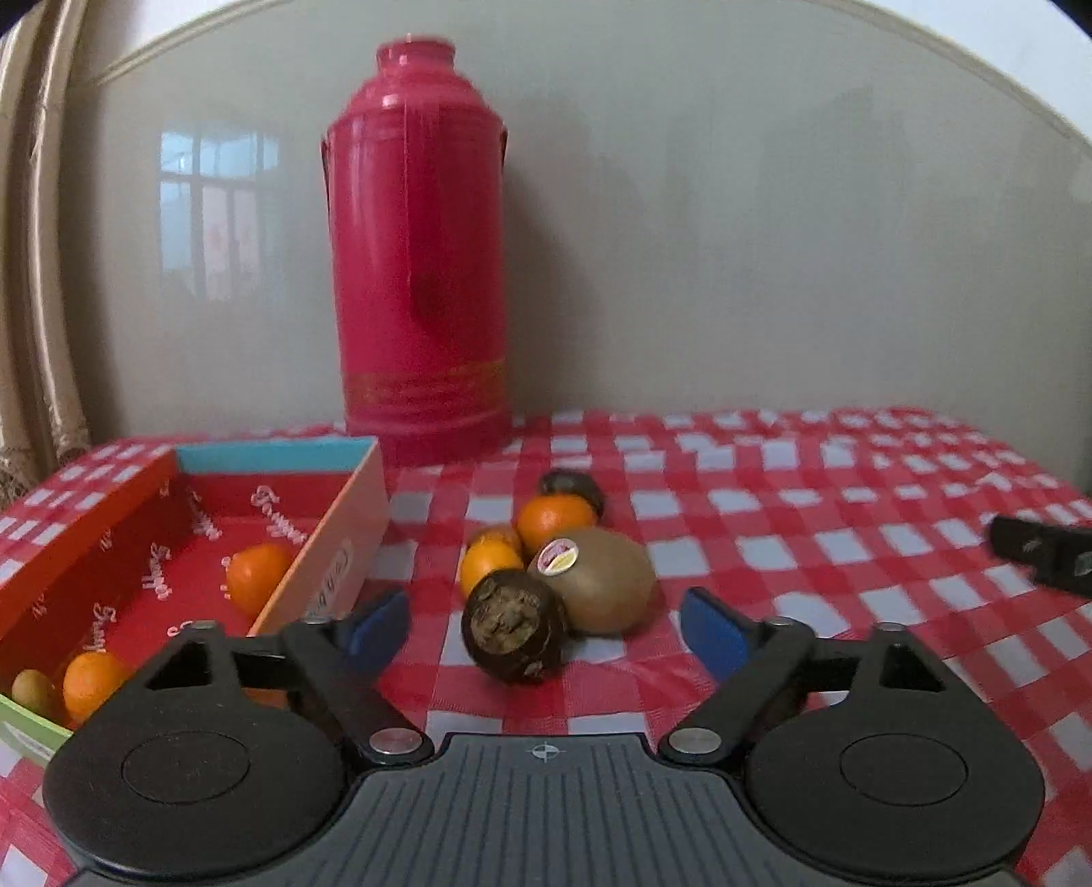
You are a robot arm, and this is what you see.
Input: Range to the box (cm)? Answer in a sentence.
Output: The camera sees the box at a depth of 24.6cm.
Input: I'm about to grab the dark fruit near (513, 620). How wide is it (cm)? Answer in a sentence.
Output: The breadth of the dark fruit near (513, 620) is about 4.3cm.
